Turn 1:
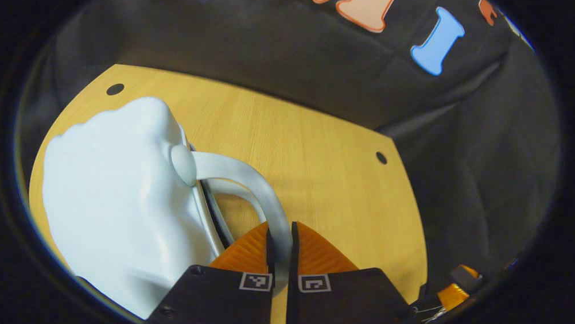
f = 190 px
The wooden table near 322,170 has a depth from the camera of 472mm.
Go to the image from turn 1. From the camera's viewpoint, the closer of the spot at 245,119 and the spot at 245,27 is the spot at 245,27.
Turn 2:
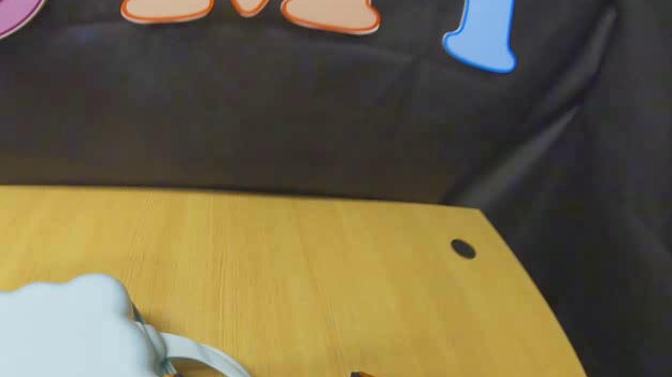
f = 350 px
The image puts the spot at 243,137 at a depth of 506mm.
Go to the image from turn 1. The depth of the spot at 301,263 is 84mm.
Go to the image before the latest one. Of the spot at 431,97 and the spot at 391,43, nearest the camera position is the spot at 391,43.
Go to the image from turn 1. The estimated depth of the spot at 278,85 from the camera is 465mm.
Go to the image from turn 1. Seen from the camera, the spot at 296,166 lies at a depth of 443mm.
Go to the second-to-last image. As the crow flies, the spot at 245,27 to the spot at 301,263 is 465mm.
